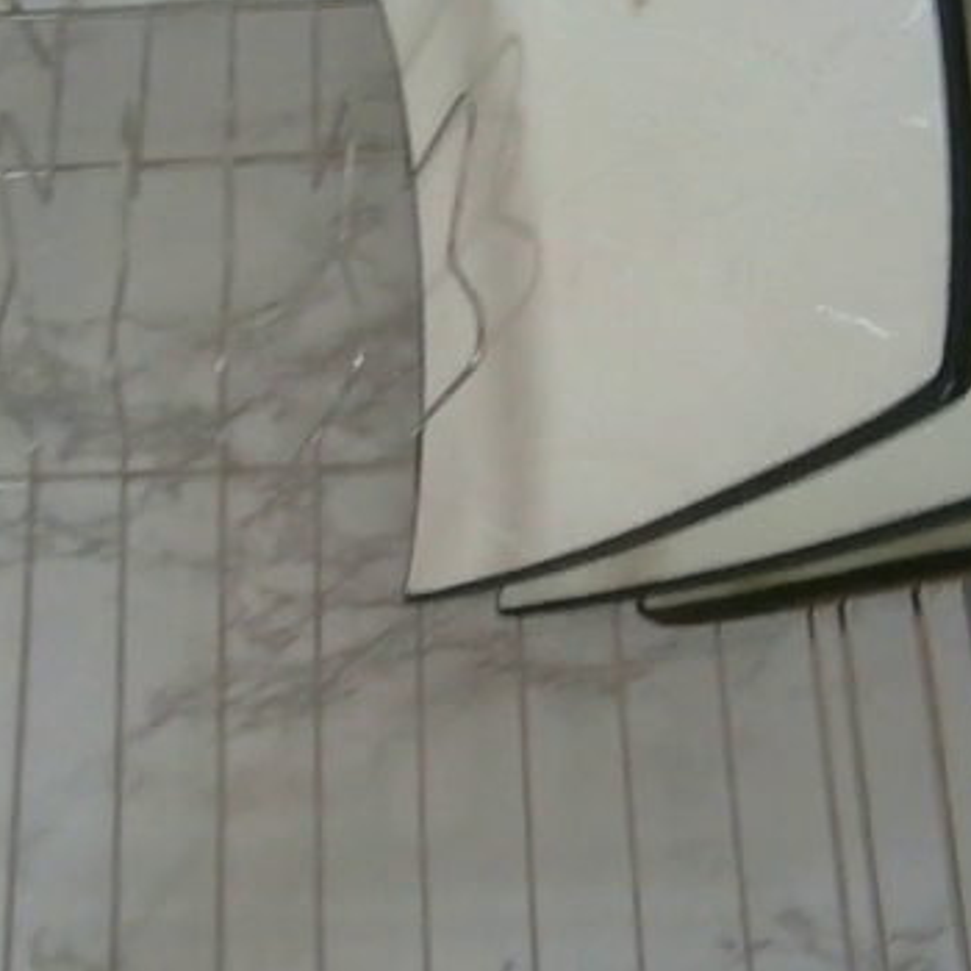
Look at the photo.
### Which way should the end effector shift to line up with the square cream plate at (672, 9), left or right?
Right.

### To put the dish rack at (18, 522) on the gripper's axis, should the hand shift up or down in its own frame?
Down.

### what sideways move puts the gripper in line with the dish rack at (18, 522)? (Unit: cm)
Left by 15.8 cm.

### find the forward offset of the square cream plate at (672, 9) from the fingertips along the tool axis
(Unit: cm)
About 17.0 cm.

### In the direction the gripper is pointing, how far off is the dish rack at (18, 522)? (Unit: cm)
About 25.1 cm.

